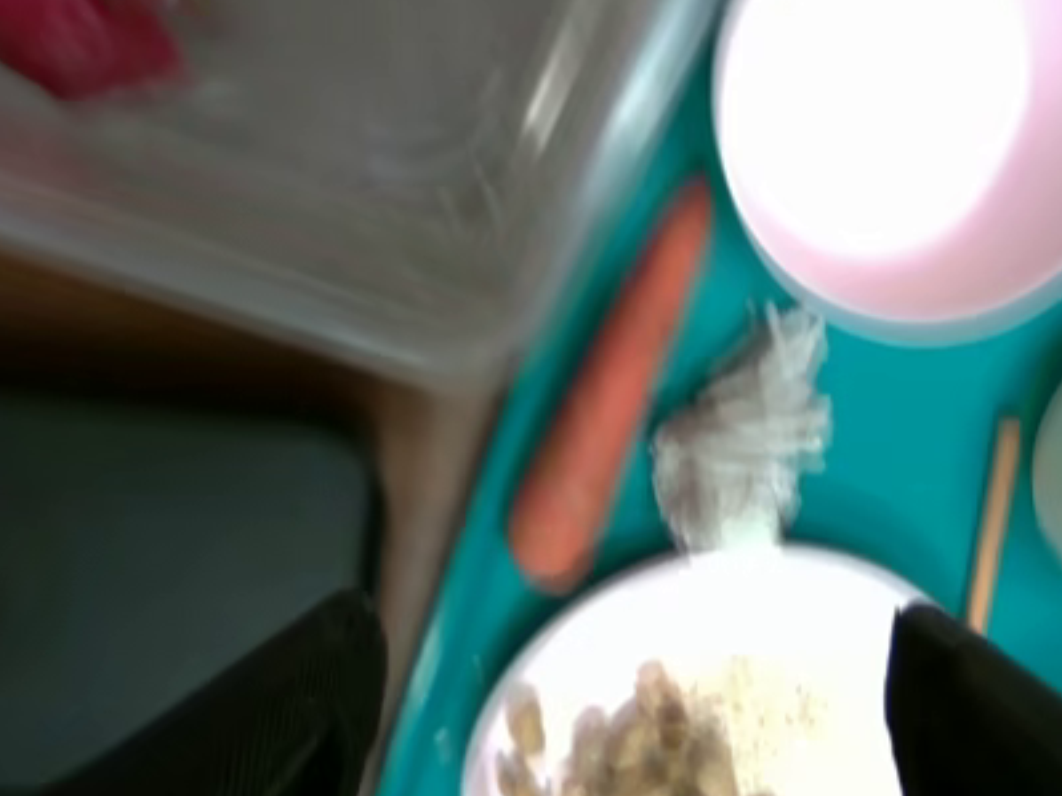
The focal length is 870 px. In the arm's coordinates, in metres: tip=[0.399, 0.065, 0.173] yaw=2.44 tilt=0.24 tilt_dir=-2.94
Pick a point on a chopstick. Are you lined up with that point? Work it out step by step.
Chopstick: pixel (1004, 453)
Spot straight below the gripper: (550, 285)
Gap right in the picture ≈ 0.154 m
Gap up in the picture ≈ -0.062 m
Picture right, in the arm's axes = (cos(yaw), sin(yaw)) = (cos(2.44), sin(2.44)) = (-0.764, 0.645)
Picture up, in the arm's axes = (-sin(yaw), cos(yaw)) = (-0.645, -0.764)
Move = gap right × picture right + gap up × picture up = 0.154 × (-0.764, 0.645) + (-0.062) × (-0.645, -0.764) = (-0.078, 0.147) m
New position = tip + move = (0.399, 0.065) + (-0.078, 0.147) = (0.321, 0.212) m
Distance to move = √((-0.078)² + 0.147²) = 0.166 m
Lined up (within 0.02 m)? 0.166 ≥ 0.02, so no
